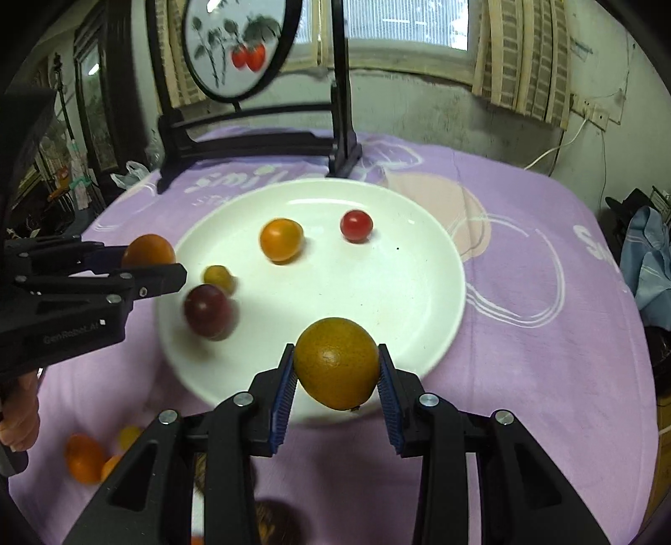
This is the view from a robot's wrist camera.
Operator: the cherry tomato near column 355, row 224 broader than 4 cm
True or false?
Robot: false
Operator: need width of the small orange near column 280, row 239
No need to be exact.
Robot: 4 cm
Operator: What does the yellow-green fruit near column 336, row 366 measure across? No need to be exact.
Robot: 4 cm
Operator: Which of these two is further from the camera: the small orange near column 280, row 239, the yellow-green fruit near column 336, row 366?
Robot: the small orange
Operator: Estimate how far the small orange near column 280, row 239 lies from the cherry tomato near column 355, row 224 in the physical scene. No need to be exact.
Robot: 7 cm
